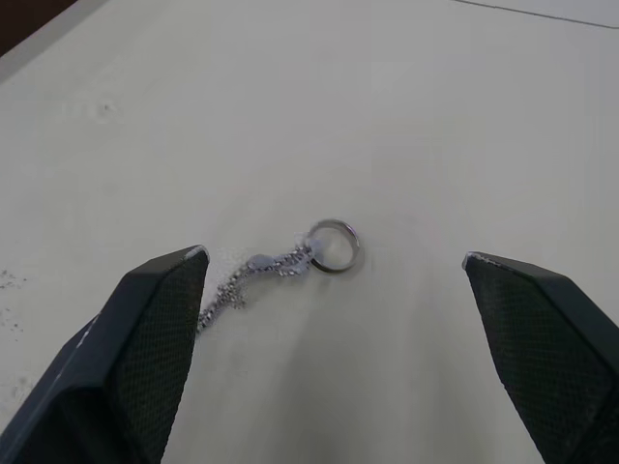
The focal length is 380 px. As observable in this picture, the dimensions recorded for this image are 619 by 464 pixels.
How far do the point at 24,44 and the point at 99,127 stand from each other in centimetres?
11.2

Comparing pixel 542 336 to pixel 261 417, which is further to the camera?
pixel 261 417

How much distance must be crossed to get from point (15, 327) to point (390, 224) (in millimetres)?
147

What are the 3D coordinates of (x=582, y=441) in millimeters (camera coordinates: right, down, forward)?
(45, 34, 61)

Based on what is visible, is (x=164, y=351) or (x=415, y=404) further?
(x=415, y=404)

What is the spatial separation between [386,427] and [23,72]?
27.4 cm

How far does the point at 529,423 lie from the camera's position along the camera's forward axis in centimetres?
7.5

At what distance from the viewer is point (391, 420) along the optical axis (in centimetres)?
11.0

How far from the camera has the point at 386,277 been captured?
0.458ft

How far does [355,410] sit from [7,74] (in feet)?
0.885

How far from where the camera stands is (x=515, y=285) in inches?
3.10

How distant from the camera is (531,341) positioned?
73 millimetres

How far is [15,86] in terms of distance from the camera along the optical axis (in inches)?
8.56

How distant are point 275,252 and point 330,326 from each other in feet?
0.118

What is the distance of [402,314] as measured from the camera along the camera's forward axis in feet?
0.429

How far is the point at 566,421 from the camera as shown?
6.4 centimetres

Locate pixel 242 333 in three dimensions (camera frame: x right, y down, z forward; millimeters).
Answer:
(-24, 36, 132)

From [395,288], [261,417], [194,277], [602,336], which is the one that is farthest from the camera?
[395,288]

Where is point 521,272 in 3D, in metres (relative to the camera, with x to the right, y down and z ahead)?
(0.045, 0.009, 0.078)

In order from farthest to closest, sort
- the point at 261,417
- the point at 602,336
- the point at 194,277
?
the point at 261,417 > the point at 194,277 > the point at 602,336

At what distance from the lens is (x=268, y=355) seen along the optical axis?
5.02 inches

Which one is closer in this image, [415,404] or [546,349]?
[546,349]
